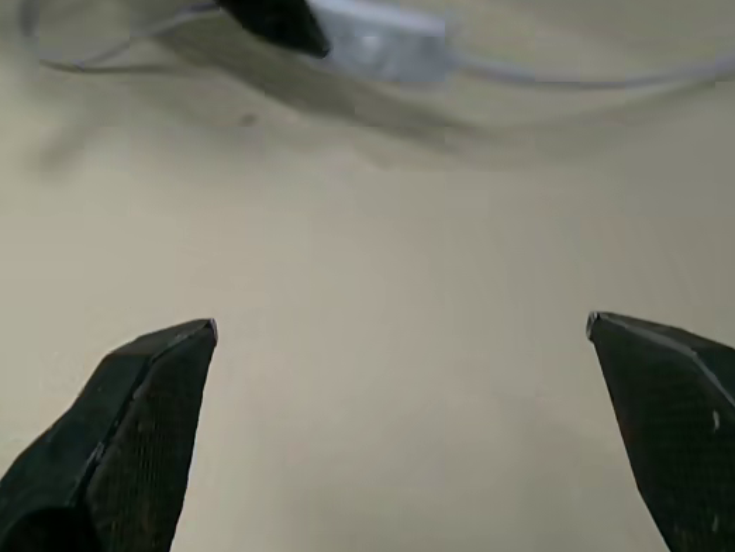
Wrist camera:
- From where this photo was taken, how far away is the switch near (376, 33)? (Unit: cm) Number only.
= 20.6
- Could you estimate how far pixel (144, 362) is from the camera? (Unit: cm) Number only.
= 7.4
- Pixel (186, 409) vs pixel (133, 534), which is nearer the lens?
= pixel (133, 534)
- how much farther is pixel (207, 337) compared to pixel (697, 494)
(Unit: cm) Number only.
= 2.6
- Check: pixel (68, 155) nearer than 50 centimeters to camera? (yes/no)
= yes
